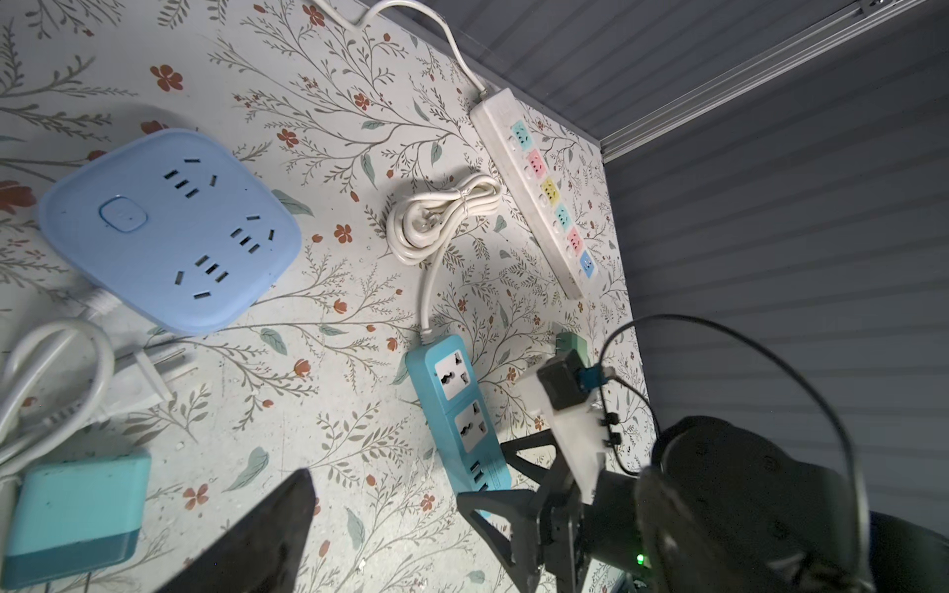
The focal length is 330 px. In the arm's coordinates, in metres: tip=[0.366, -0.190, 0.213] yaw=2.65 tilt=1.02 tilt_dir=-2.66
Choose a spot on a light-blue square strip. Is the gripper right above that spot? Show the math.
Light-blue square strip: at (169, 231)
Spot straight below the gripper: (279, 446)
Error right in the picture ≈ -0.083 m
Error up in the picture ≈ 0.112 m
Picture right, in the arm's axes = (cos(yaw), sin(yaw)) = (cos(2.65), sin(2.65)) = (-0.882, 0.472)
Picture up, in the arm's axes = (-sin(yaw), cos(yaw)) = (-0.472, -0.882)
Move = error right × picture right + error up × picture up = -0.083 × (-0.882, 0.472) + 0.112 × (-0.472, -0.882) = (0.020, -0.138) m
Goal = tip + move = (0.366, -0.190) + (0.020, -0.138) = (0.386, -0.328) m
Length of the move = √(0.020² + (-0.138)²) = 0.139 m
Lined up (within 0.02 m)? 0.139 ≥ 0.02, so no
